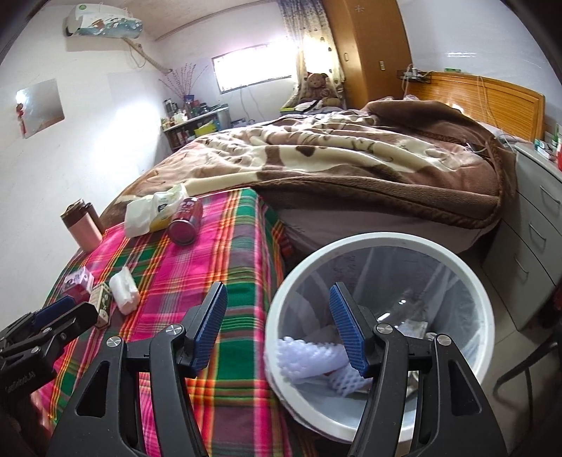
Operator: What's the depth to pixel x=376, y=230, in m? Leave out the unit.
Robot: 0.484
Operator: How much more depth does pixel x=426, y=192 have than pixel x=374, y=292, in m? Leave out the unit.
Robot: 0.142
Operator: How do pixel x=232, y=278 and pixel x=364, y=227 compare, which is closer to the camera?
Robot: pixel x=232, y=278
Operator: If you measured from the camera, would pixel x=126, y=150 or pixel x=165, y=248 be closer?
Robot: pixel x=165, y=248
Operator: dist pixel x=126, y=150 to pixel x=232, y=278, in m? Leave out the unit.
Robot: 1.982
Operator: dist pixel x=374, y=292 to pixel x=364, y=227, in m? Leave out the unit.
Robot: 0.232
